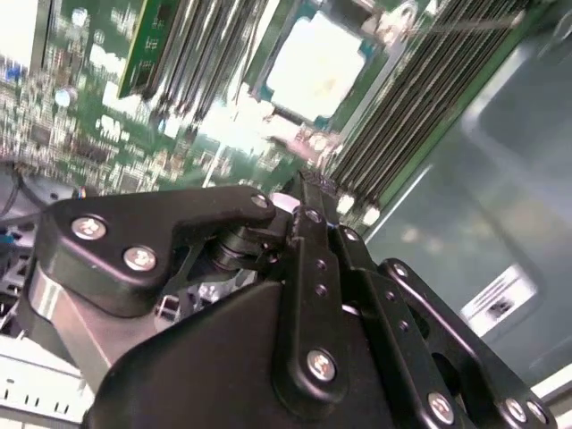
**Could you check which is nearer to the camera, the spot at column 207, row 92 or the spot at column 260, row 385?**
That's the spot at column 260, row 385.

**How far away from the viewer does the spot at column 317, row 374 sit?**
It's roughly 60 millimeters from the lens.

**how far away is the spot at column 440, row 200 from the camera in this shot**
203 millimeters from the camera.

**Which of these two is further from the camera: the spot at column 82, row 198, the spot at column 115, row 136?**
The spot at column 115, row 136 is farther.

**For this image, determine the depth of the spot at column 378, row 229.**
That's 250 millimeters.

**What's the 3D distance the spot at column 378, row 229 to the spot at column 115, row 136?**
About 184 millimeters apart.

